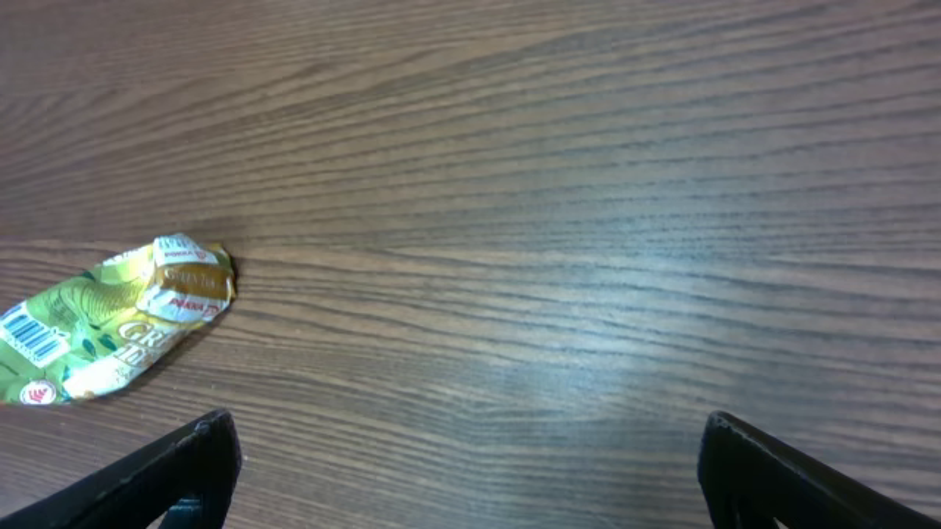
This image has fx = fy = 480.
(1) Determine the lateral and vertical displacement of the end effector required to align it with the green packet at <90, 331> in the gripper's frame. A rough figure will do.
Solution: left 8 in; down 3 in
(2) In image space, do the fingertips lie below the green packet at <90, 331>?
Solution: yes
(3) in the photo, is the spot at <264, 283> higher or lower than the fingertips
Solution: higher
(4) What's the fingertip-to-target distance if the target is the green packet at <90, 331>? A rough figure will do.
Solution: approximately 10 in
